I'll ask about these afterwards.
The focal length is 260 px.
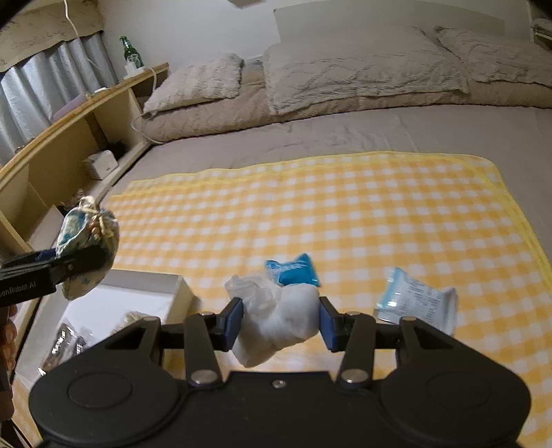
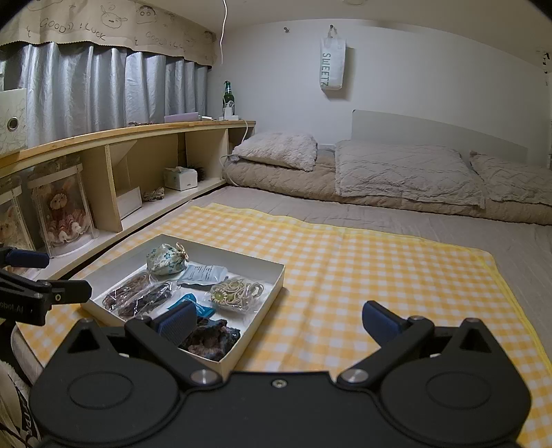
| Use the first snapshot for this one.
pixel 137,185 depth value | 661 mm. |
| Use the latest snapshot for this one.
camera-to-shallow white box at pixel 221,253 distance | 535 mm. |
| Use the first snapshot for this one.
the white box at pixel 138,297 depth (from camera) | 377 mm. |
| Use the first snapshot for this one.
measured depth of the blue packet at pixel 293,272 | 339 mm. |
